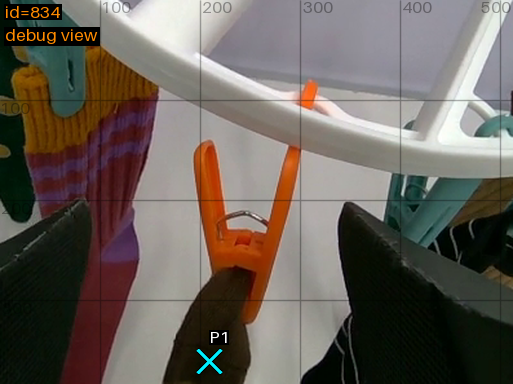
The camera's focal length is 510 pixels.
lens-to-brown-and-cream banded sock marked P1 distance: 13 cm
